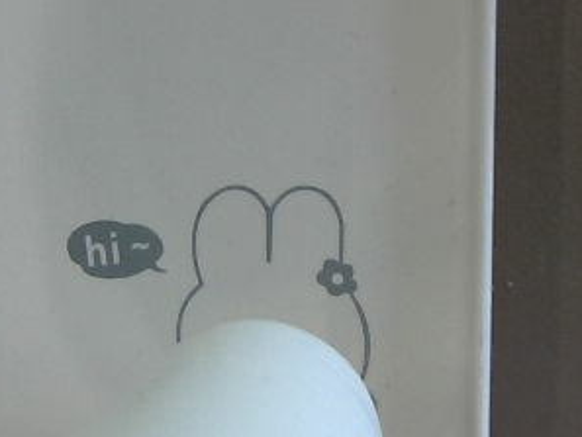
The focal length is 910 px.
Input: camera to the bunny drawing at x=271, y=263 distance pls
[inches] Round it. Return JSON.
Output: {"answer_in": 10}
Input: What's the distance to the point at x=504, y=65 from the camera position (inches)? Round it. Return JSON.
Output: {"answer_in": 9}
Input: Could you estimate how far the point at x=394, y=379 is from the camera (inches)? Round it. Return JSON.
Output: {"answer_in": 10}
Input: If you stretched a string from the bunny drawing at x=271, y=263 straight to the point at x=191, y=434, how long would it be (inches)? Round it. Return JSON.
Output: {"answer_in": 3}
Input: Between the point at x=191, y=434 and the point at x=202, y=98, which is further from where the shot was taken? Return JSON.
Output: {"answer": "point at x=202, y=98"}
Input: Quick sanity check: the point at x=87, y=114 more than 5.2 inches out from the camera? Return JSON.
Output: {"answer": true}
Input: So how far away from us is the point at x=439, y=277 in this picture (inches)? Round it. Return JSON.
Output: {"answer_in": 9}
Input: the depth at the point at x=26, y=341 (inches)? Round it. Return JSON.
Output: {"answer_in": 11}
